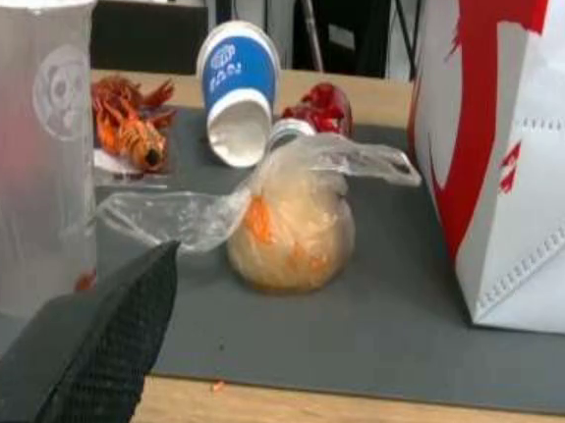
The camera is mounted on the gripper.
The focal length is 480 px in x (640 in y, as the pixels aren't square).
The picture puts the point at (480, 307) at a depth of 0.265 metres.
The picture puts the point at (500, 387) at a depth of 0.235 metres.
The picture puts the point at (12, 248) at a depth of 0.271 metres.
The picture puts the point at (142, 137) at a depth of 0.433 metres.
